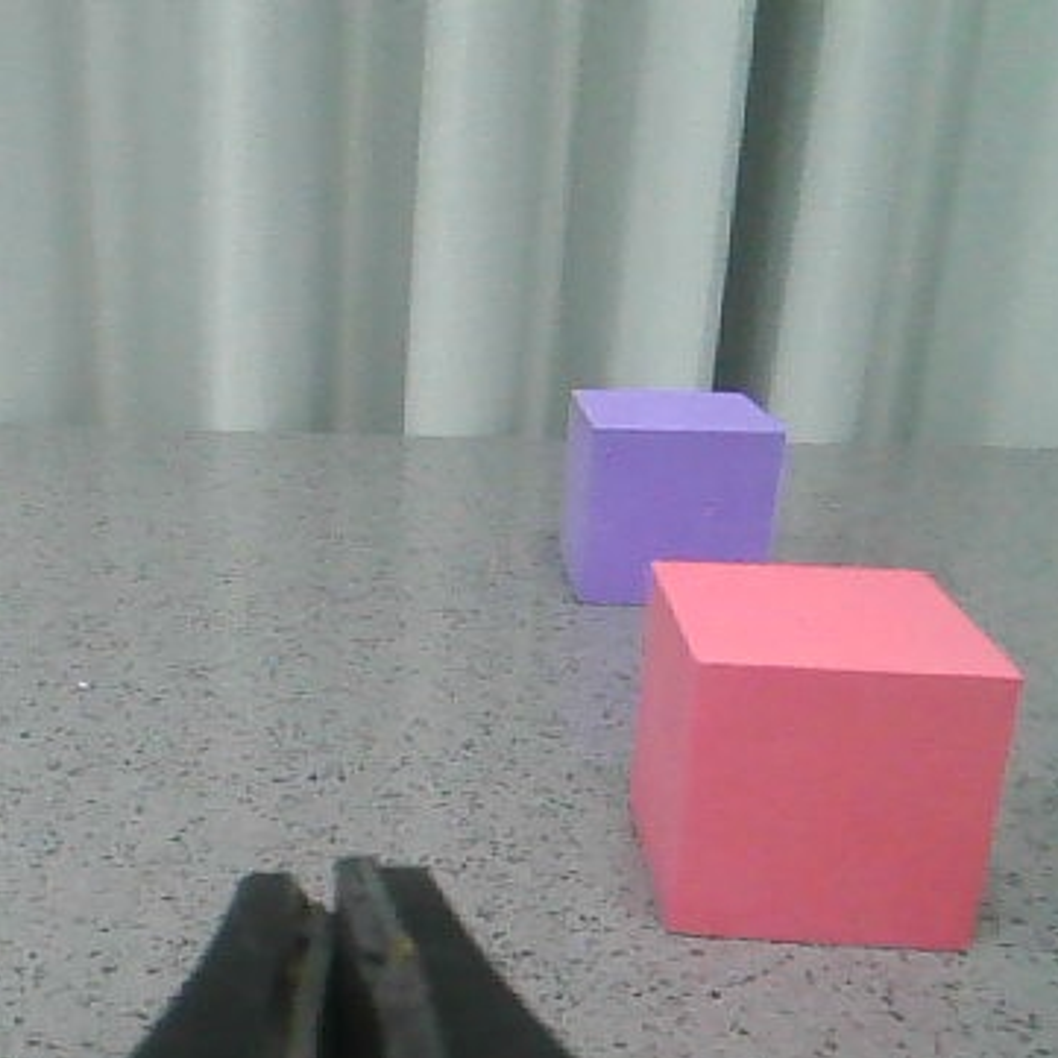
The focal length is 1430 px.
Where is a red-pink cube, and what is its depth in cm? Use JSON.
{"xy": [825, 704], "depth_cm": 26.9}
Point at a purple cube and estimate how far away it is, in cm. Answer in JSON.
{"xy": [672, 470], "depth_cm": 45.3}
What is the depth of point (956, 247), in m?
0.682
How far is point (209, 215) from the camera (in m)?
0.661
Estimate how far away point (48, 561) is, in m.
0.505
